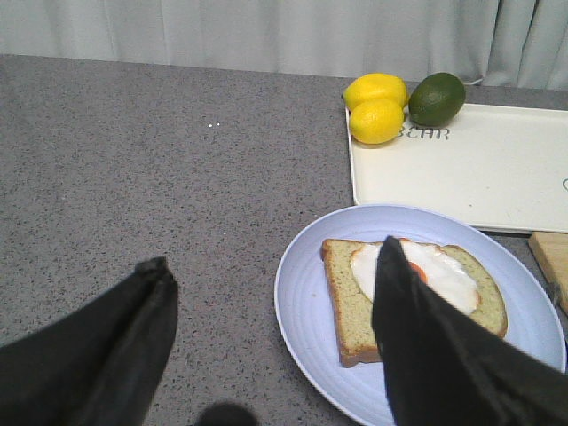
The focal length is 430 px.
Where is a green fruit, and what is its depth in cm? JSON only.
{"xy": [438, 98], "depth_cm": 57.4}
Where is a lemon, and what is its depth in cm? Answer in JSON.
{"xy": [375, 120], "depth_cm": 53.9}
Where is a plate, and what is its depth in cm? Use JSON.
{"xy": [353, 390], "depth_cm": 31.5}
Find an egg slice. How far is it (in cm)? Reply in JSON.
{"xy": [438, 270], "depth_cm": 37.0}
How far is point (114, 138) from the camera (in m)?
0.559
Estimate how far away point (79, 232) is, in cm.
43.0
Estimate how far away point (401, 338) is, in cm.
9.8
